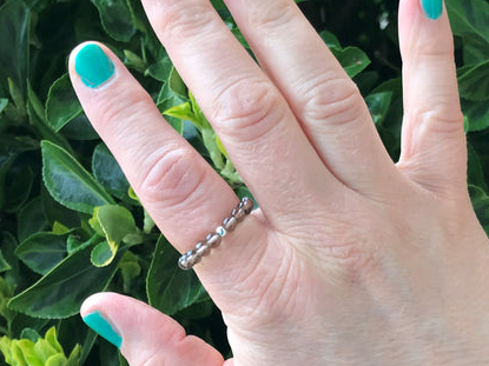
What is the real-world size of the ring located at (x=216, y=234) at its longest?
about 0.023 m
